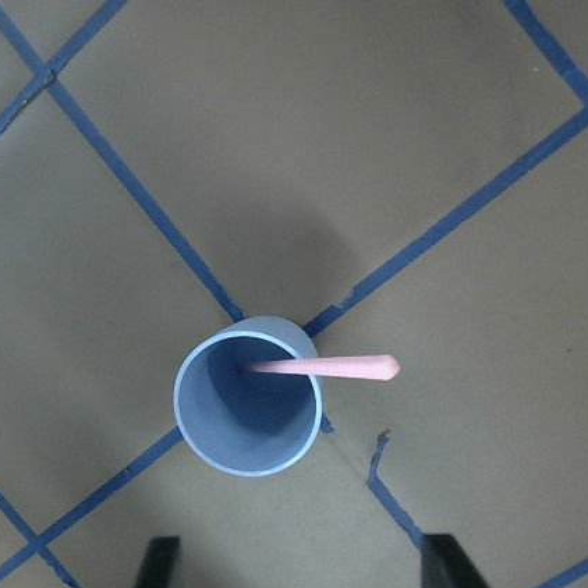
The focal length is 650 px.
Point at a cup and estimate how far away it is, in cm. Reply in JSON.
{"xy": [250, 399], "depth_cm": 42.3}
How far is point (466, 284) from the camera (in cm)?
40.2
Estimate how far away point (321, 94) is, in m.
0.394
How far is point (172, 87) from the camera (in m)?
0.408
